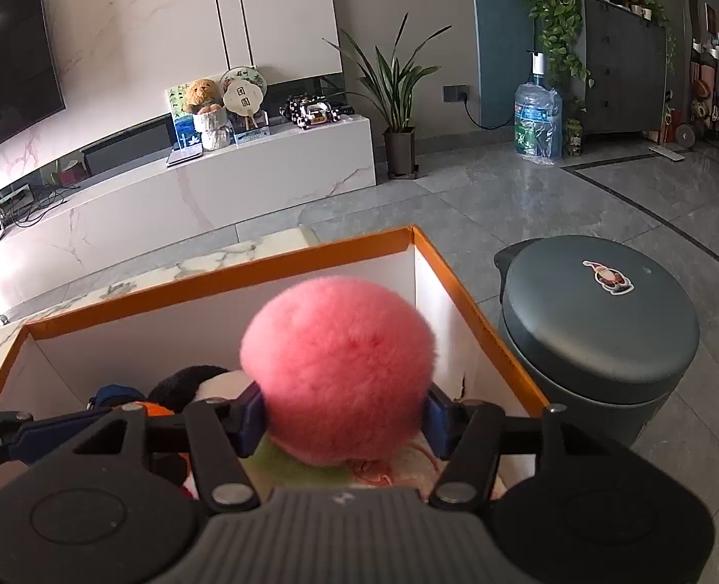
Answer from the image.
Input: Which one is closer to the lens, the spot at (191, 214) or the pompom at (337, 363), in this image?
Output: Looks like the pompom at (337, 363).
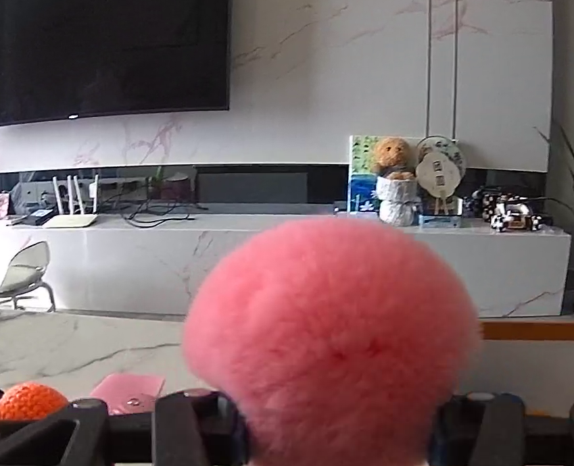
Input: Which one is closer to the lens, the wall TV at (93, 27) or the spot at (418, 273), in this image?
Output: Looks like the spot at (418, 273).
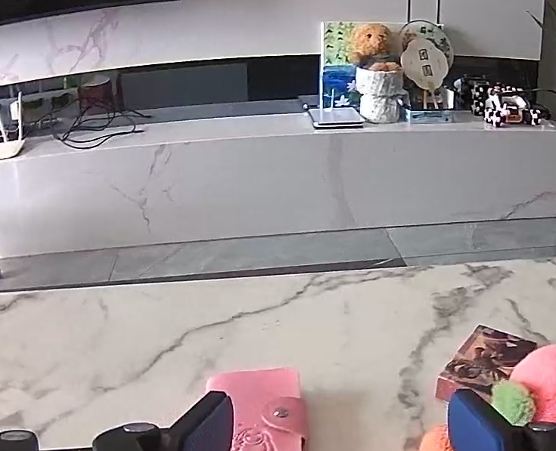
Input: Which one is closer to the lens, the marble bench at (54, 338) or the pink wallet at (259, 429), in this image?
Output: Looks like the pink wallet.
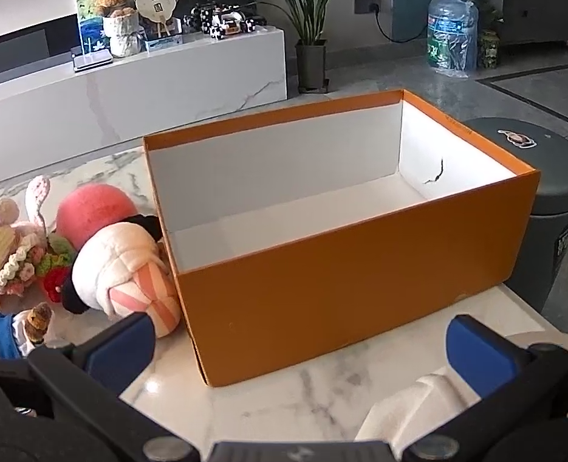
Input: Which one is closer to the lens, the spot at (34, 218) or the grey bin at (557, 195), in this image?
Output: Looks like the spot at (34, 218).
